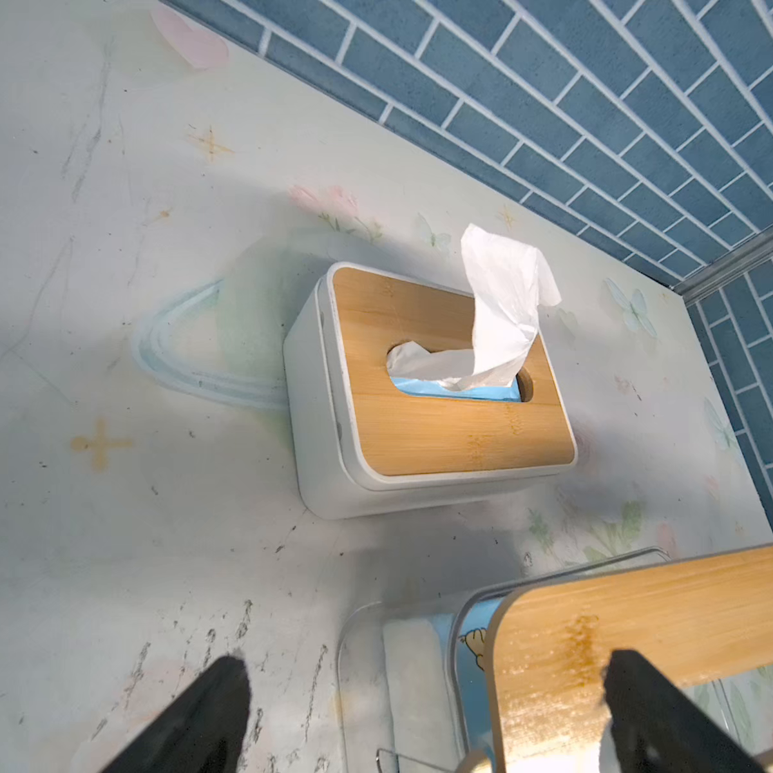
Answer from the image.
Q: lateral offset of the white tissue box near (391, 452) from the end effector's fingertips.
For the white tissue box near (391, 452): 0.02 m left.
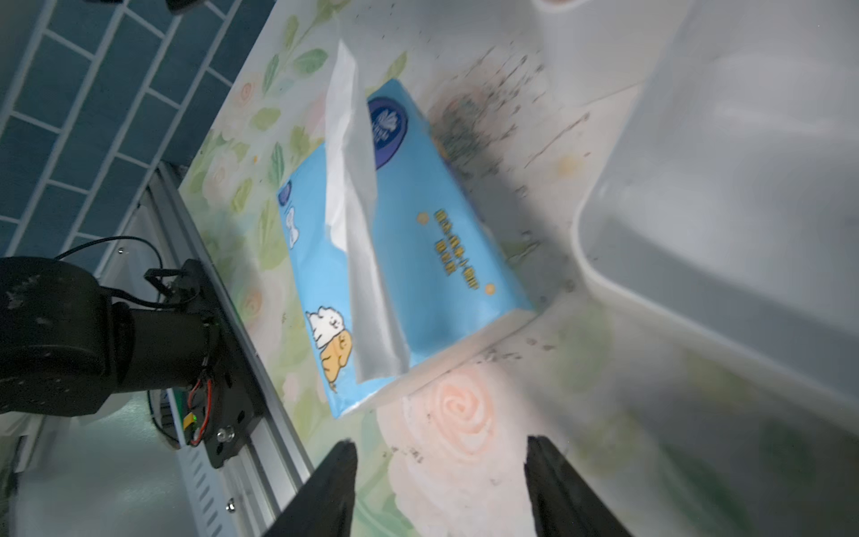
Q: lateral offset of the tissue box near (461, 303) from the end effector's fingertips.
For the tissue box near (461, 303): 0.01 m right.
